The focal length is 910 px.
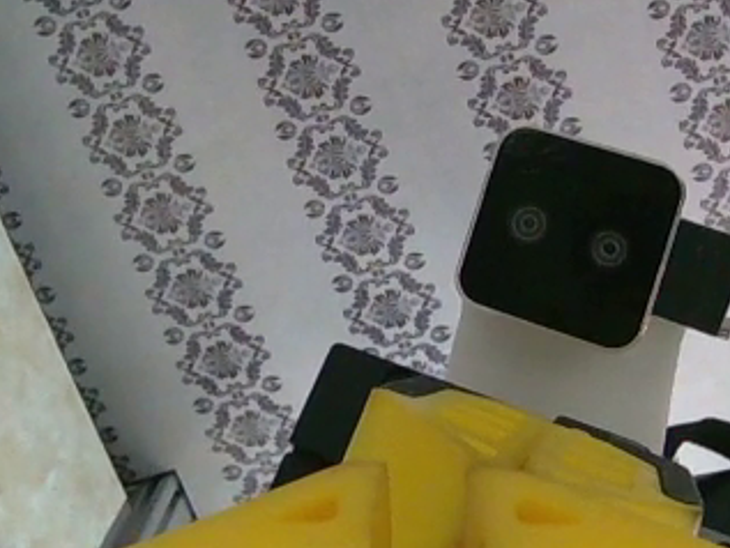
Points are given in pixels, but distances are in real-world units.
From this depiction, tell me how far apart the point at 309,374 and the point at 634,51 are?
0.33m

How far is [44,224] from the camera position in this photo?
66.4 cm

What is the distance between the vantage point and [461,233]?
2.112 feet

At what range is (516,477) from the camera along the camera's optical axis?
8.6 cm

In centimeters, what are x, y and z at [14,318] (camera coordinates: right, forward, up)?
(-21.4, 57.3, -2.6)

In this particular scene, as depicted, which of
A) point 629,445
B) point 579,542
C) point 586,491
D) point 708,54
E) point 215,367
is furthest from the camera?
point 215,367

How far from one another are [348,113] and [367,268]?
0.370 feet

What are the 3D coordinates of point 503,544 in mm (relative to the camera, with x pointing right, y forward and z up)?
(11, 74, -21)

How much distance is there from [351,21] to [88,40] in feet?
0.59

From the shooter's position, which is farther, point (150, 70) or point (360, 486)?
point (150, 70)

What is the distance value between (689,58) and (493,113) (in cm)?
13.7

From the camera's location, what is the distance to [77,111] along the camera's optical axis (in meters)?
0.64

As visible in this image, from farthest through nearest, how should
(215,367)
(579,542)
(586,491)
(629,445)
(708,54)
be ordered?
(215,367) > (708,54) > (629,445) > (586,491) > (579,542)

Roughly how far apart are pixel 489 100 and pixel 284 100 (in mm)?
141

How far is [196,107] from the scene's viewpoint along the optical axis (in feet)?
2.06

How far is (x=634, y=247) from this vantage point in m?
0.19

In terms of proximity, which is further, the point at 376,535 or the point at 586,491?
the point at 586,491

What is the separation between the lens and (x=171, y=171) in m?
0.65

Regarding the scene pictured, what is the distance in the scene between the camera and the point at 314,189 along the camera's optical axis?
64.2cm

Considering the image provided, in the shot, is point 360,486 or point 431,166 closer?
point 360,486

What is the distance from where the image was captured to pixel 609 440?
0.17 meters

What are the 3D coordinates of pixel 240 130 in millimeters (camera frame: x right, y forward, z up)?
(-86, 632, 101)

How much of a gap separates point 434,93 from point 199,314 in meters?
0.24
